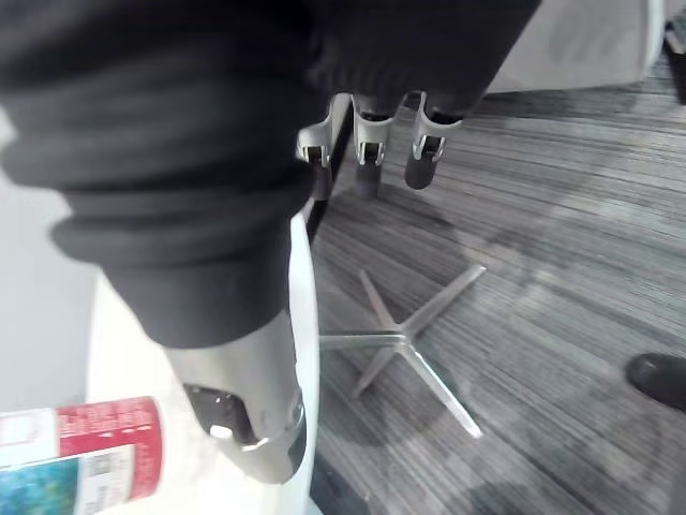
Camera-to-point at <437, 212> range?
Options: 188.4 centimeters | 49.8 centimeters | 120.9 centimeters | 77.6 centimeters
77.6 centimeters
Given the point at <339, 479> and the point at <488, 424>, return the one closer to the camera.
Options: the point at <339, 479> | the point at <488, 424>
the point at <488, 424>
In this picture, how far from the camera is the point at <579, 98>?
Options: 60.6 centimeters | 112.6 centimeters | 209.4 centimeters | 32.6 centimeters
60.6 centimeters
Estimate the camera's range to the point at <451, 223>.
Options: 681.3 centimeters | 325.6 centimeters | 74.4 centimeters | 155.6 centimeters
74.4 centimeters
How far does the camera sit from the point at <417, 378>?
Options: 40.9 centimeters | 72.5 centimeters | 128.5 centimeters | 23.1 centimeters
72.5 centimeters
